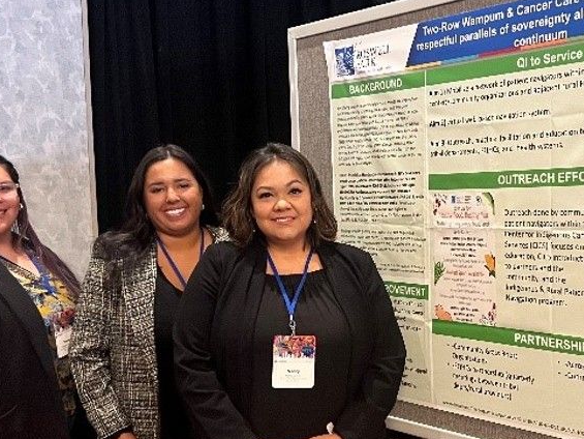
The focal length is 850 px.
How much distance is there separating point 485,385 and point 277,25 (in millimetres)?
2468

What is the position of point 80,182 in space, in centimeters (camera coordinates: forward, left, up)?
(311, 74, 13)

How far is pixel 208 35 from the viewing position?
359 cm

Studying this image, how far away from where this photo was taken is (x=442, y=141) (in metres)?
1.75

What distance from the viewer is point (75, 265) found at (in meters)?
3.14

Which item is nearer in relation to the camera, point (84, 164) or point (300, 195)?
point (300, 195)

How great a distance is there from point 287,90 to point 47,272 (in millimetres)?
1967

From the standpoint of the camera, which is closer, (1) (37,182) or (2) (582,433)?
(2) (582,433)

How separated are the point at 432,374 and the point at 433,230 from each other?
1.04ft

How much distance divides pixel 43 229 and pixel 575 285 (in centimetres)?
206

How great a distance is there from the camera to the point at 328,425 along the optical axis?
1.70 meters

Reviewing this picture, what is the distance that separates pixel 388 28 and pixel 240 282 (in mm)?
646

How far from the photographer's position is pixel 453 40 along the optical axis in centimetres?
171

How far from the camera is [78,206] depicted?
10.2 ft

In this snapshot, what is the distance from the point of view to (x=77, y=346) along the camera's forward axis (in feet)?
6.50

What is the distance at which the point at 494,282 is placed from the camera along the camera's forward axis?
166 cm

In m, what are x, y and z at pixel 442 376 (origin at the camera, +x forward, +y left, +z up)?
(1.80, -0.33, -0.34)

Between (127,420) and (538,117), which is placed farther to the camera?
(127,420)

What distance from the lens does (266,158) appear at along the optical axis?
177cm

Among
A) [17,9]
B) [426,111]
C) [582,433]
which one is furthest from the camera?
[17,9]

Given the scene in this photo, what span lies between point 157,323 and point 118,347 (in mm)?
104

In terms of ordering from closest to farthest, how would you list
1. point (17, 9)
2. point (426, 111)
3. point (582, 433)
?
point (582, 433) → point (426, 111) → point (17, 9)

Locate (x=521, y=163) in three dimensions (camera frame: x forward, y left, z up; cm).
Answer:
(158, -44, 11)
